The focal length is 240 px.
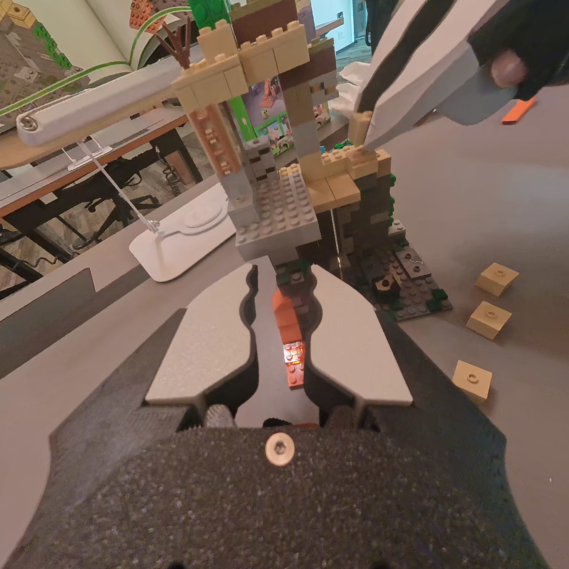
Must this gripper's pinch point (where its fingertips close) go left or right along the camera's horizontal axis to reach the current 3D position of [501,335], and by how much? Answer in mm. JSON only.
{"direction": "right", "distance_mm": 143}

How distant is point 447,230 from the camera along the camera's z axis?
0.739ft

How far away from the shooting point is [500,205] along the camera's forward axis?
0.227 m

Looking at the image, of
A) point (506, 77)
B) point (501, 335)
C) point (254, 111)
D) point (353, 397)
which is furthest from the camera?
point (254, 111)

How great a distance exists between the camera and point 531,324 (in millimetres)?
155

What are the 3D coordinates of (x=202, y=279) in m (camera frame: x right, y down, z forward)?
(-0.096, -0.006, 0.281)

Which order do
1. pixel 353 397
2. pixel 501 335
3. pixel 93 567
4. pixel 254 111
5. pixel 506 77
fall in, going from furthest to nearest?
pixel 254 111 > pixel 501 335 > pixel 506 77 > pixel 353 397 > pixel 93 567

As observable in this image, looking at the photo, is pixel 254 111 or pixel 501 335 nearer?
pixel 501 335

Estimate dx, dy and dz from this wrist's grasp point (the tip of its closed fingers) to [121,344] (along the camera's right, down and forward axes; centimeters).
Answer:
(-16.7, 7.1, 10.4)

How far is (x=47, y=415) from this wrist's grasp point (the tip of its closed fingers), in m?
0.256

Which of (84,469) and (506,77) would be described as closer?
(84,469)

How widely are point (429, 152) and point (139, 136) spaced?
58.71 inches

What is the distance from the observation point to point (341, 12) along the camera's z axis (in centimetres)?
444.8

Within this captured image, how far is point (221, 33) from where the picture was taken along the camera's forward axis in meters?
0.108

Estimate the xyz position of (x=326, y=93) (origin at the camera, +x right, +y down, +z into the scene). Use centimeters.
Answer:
(2.5, -11.4, 14.2)

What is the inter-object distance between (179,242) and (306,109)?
260 mm

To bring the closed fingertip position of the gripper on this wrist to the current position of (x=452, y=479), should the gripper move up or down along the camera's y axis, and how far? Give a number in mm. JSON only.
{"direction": "down", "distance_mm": 49}

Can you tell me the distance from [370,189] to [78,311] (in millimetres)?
369

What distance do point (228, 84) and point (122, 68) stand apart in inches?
8.15

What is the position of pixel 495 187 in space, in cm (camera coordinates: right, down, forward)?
(21.6, -9.9, 24.5)

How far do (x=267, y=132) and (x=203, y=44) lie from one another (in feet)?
1.171

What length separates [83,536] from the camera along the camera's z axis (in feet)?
0.124

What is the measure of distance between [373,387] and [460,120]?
0.153m

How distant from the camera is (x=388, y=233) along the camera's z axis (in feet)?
0.729

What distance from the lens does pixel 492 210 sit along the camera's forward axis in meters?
0.226

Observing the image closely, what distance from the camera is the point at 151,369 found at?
6.9cm

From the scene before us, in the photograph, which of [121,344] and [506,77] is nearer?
[506,77]
